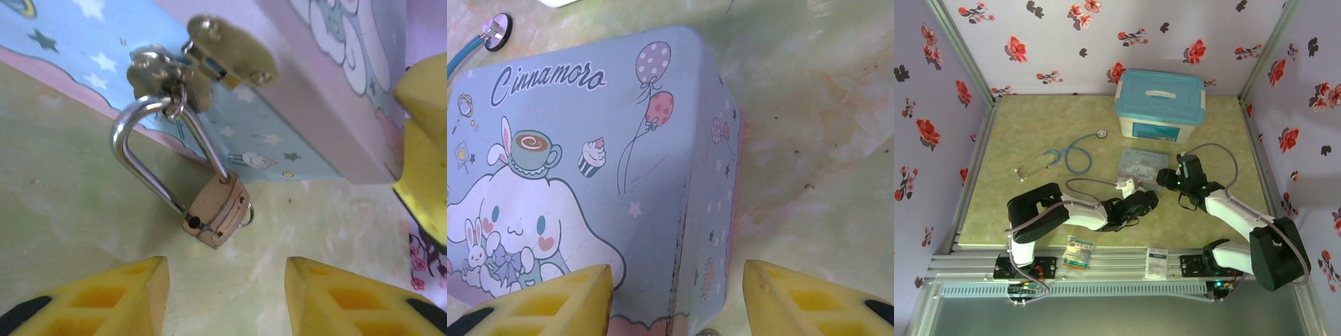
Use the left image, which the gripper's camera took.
<question>Range to the padlock seen at (215,210)? In cm, please. A rough figure will do. Number only.</question>
<answer>10</answer>
<question>Depth estimate for the hasp seen at (223,59), please. In cm, please. A rough figure will do. Number only.</question>
<answer>6</answer>
<question>So which is further, point (329,246) or point (253,138)?</question>
<answer>point (329,246)</answer>
